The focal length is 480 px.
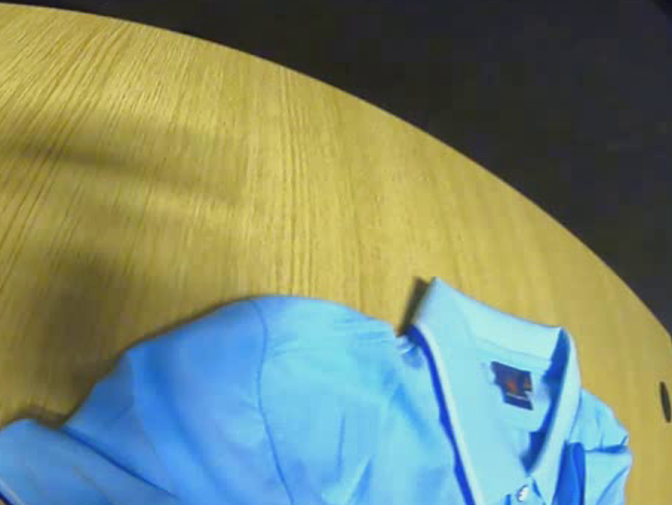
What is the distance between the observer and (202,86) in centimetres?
28.7

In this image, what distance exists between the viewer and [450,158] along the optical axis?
16.06 inches

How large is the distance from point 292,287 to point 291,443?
8.3cm

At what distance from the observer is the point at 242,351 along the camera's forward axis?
6.76 inches

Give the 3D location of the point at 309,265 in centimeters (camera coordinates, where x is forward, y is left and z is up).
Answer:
(23.6, 1.3, -0.7)

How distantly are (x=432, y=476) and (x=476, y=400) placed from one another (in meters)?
0.057

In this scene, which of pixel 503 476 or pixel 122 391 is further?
pixel 503 476

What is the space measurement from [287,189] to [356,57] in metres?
0.170

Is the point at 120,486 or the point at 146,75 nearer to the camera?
the point at 120,486

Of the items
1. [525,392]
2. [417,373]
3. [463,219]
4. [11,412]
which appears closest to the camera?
[11,412]

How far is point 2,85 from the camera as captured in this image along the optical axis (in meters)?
0.209

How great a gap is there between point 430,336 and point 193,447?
138mm

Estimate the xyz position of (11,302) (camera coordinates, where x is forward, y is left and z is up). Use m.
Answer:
(0.144, 0.118, -0.017)

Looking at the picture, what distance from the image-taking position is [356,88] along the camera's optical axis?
37.8cm

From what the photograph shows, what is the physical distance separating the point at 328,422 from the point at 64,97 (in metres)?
0.231

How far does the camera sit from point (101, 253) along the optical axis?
0.178 metres

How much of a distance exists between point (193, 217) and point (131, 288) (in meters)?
0.054

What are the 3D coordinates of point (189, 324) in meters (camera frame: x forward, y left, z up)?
(0.172, 0.056, -0.031)

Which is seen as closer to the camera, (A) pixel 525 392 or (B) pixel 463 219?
(A) pixel 525 392

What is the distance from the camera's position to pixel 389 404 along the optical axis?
20.1cm

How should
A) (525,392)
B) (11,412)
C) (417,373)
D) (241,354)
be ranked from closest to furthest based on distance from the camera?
(11,412) → (241,354) → (417,373) → (525,392)

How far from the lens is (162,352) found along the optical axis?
0.156 m

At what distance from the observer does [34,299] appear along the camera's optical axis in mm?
150
